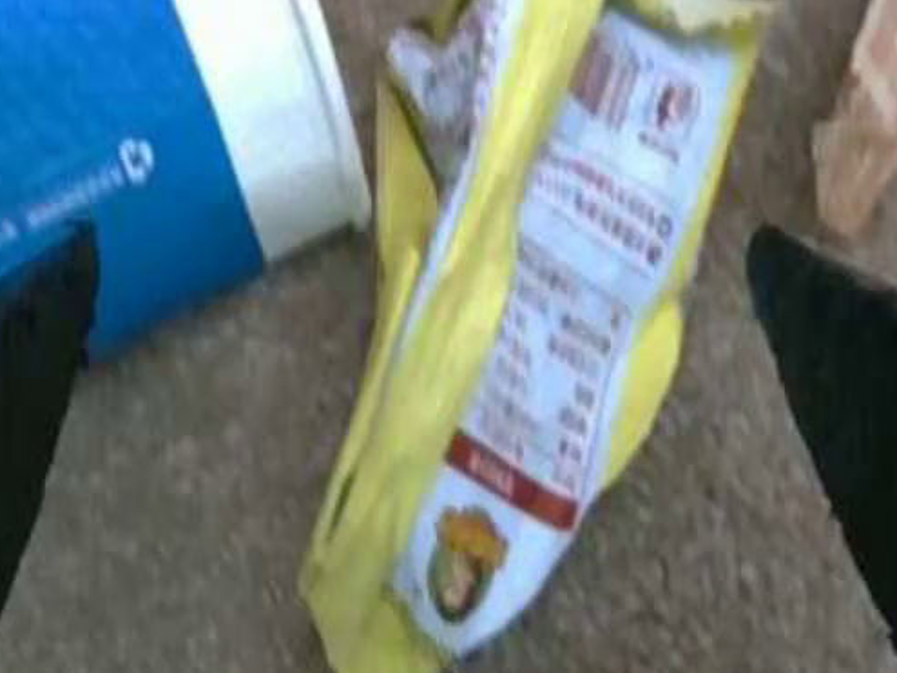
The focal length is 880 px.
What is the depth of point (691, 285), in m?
0.162
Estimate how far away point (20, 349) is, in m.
0.108
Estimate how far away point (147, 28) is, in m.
0.140
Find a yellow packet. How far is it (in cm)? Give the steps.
Position in the image: (546, 182)
Endpoints: (379, 297), (674, 375)
Apparent span = √((674 − 379)² + (375 − 297)²) = 305 px
Real span ≈ 5.2 cm
Distance from the camera = focal length × real span / apparent span = 880 × 5.2 / 305 = 15.0 cm
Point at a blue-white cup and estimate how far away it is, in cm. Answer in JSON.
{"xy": [44, 24], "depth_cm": 13.8}
